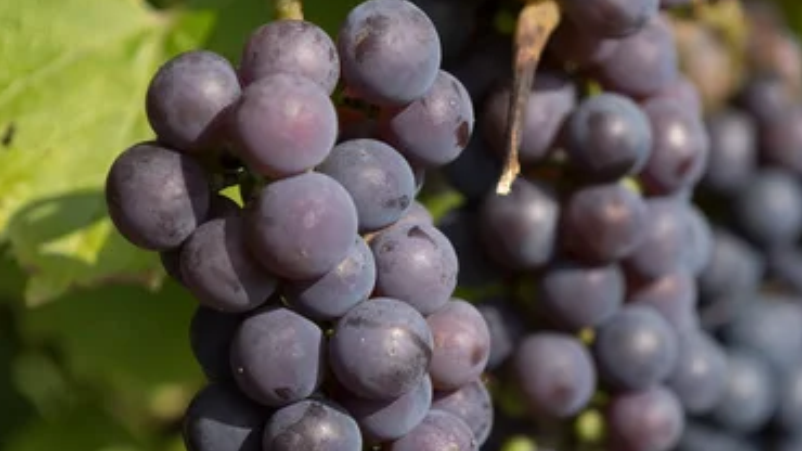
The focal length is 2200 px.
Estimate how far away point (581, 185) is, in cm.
34.7
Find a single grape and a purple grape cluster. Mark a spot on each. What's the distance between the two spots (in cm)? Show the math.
Single grape: at (302, 226), depth ≈ 29.0 cm
Purple grape cluster: at (783, 419), depth ≈ 42.8 cm
Offset in the image plane ≈ 8.4 cm
Depth offset = 42.8 - 29.0 = 13.8 cm
Total distance = √(offset in the image plane² + depth offset²) = √(8.4² + 13.8²) = 16.2 cm
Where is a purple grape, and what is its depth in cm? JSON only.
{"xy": [389, 53], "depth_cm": 29.8}
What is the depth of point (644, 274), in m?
0.358
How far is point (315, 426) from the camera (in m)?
0.300
